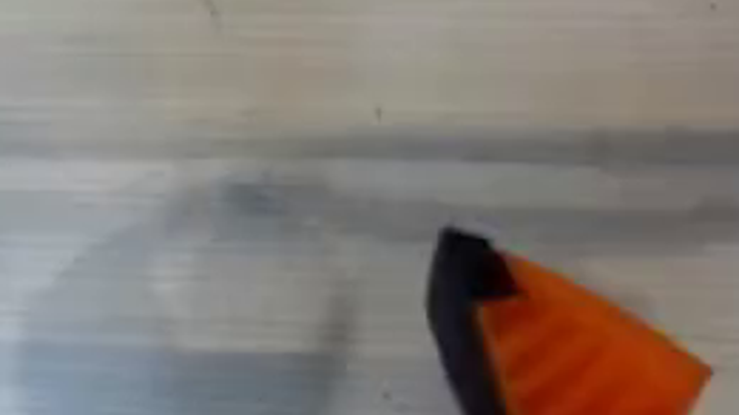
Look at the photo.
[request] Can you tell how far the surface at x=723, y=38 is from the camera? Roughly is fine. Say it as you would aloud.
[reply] Thirty-three centimetres
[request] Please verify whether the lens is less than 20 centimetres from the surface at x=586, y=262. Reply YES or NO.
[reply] NO
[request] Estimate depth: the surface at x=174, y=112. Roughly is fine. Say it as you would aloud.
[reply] Thirty-one centimetres
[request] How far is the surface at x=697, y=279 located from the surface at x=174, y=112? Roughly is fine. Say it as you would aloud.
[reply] Sixteen centimetres
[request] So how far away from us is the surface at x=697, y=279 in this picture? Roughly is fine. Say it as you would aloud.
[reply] Thirty-three centimetres
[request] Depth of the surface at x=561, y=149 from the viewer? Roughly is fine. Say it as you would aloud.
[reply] Thirty-three centimetres
